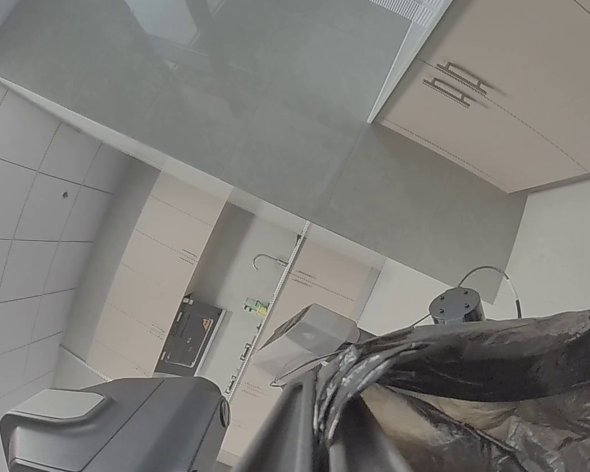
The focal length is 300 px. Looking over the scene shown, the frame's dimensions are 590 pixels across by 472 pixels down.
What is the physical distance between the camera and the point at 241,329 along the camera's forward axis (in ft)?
9.499

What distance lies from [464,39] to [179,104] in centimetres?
97.1

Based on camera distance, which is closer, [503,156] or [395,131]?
[503,156]

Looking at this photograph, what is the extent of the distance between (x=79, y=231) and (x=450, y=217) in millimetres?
3168

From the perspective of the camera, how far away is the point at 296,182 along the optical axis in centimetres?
105.0

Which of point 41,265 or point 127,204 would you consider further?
point 127,204

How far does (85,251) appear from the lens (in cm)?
283.0

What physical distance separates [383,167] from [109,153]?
2.704 metres

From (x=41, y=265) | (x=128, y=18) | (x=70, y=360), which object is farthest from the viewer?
(x=70, y=360)

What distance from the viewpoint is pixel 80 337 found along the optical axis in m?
2.859

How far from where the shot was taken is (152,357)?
8.650ft

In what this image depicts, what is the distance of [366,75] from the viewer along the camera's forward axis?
1.065m

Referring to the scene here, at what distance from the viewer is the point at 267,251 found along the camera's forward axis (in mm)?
2929

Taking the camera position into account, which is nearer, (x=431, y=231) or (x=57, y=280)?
(x=431, y=231)

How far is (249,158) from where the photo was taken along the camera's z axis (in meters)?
1.046

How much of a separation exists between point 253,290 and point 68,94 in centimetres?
226.9

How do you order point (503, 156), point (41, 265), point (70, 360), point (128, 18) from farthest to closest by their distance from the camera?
point (70, 360) > point (41, 265) > point (128, 18) > point (503, 156)

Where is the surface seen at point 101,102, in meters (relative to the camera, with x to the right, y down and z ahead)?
(-0.799, -0.532, 1.031)

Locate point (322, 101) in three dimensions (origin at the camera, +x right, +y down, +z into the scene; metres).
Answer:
(0.102, -0.506, 1.058)

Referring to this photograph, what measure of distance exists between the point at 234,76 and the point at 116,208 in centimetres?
254.9

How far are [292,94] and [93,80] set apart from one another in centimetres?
85.5

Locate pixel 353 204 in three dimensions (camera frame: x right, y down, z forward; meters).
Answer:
(0.210, -0.112, 1.056)

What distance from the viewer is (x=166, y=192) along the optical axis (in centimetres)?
268.8
